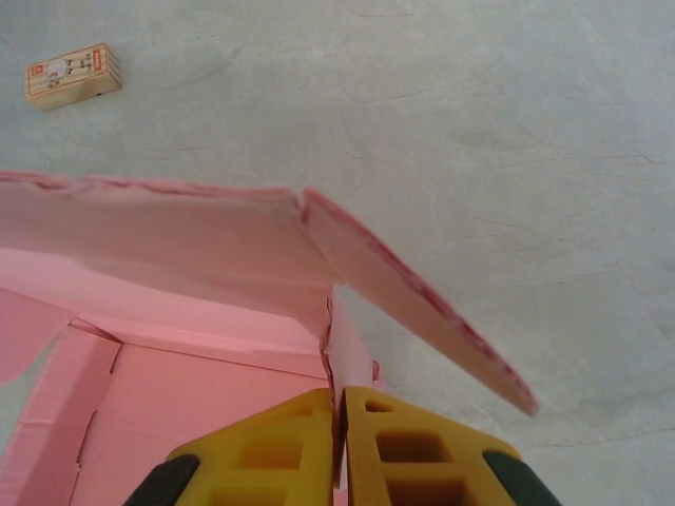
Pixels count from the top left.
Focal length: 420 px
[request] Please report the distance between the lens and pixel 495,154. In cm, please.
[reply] I'd say 23.7 cm.
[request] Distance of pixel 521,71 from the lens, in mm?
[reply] 251 mm from the camera.
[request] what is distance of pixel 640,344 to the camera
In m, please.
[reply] Somewhere near 0.198 m.
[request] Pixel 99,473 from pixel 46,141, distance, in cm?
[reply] It comes to 21.5 cm.
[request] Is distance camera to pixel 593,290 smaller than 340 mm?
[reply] yes
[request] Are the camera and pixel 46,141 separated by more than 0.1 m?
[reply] yes
